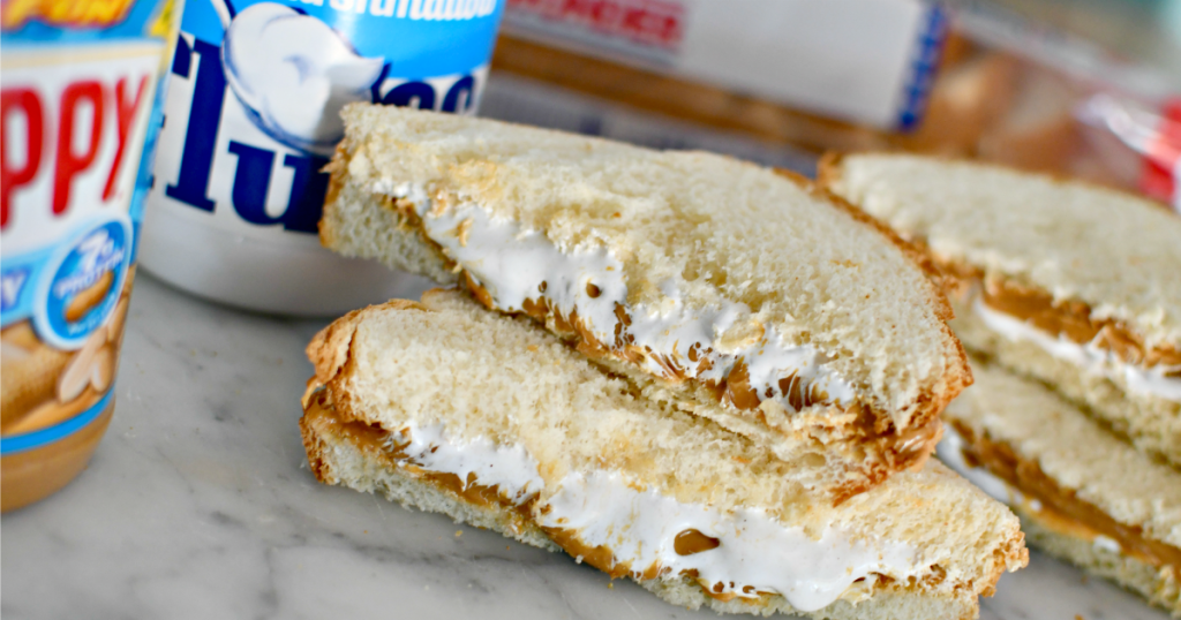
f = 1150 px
What's the camera's distance to the white bread slice at pixel <666, 271>? A rough figure will do. Use a full sentence.
Answer: As far as I can tell, the white bread slice at pixel <666, 271> is 207 millimetres from the camera.
